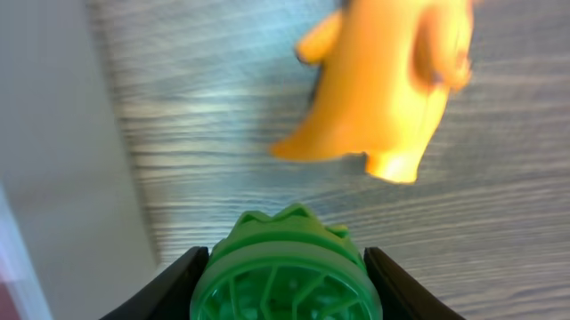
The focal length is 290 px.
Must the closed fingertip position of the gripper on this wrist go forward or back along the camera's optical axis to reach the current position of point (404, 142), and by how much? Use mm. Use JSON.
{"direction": "forward", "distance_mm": 32}

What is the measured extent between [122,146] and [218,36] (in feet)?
0.302

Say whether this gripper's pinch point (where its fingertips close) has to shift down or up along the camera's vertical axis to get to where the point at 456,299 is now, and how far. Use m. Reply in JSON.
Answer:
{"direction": "down", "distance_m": 0.071}

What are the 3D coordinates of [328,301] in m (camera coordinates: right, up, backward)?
(0.012, -0.038, -0.075)

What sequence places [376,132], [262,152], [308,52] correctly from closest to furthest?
[376,132] < [308,52] < [262,152]

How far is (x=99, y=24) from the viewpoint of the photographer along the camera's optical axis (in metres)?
0.168

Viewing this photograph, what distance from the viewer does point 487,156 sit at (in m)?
0.187

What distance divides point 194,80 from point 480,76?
174 millimetres

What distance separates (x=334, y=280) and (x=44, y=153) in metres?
0.130

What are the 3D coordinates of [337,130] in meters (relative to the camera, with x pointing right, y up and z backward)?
(0.024, 0.013, -0.128)

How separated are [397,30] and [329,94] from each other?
38mm

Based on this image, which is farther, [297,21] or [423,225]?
[423,225]

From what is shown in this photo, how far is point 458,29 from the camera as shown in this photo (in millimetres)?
109

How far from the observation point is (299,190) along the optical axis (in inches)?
7.62

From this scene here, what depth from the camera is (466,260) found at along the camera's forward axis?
206 millimetres

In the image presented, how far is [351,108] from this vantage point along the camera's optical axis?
12.6cm

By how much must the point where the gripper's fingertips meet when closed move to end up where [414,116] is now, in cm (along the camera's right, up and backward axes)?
(5.6, 5.3, -2.6)

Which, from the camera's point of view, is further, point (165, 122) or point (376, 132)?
point (165, 122)

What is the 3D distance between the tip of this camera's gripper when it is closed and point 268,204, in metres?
0.102

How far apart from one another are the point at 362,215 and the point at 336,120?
0.095 metres

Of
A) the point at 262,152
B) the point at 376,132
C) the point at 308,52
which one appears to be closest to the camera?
the point at 376,132

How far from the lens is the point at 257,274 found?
7.5cm

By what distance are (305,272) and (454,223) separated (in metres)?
0.170

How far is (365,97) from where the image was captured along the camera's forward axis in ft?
0.406

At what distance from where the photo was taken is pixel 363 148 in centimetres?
13.2

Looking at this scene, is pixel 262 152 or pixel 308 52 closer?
pixel 308 52

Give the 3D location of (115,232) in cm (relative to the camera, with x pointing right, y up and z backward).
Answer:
(-9.6, -4.2, -16.5)
